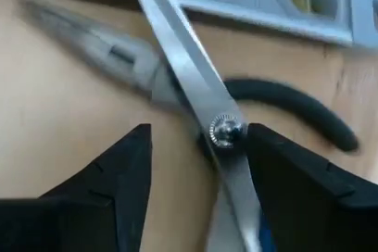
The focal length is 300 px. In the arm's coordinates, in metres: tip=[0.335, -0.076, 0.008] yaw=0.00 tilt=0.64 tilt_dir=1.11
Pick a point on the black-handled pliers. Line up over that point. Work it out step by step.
Black-handled pliers: at (105, 56)
Going straight down, the gripper lands at: (204, 140)
Error right in the picture ≈ -0.036 m
Error up in the picture ≈ 0.031 m
Picture right, in the arm's axes = (cos(yaw), sin(yaw)) = (cos(0.00), sin(0.00)) = (1.000, 0.000)
Picture up, in the arm's axes = (-sin(yaw), cos(yaw)) = (0.000, 1.000)
Move = error right * picture right + error up * picture up = -0.036 * (1.000, 0.000) + 0.031 * (0.000, 1.000) = (-0.036, 0.031) m
Target = tip + move = (0.335, -0.076) + (-0.036, 0.031) = (0.299, -0.045) m
Length of the move = sqrt((-0.036)^2 + 0.031^2) = 0.048 m
Already lined up (within 0.02 m)? 0.048 >= 0.02, so no
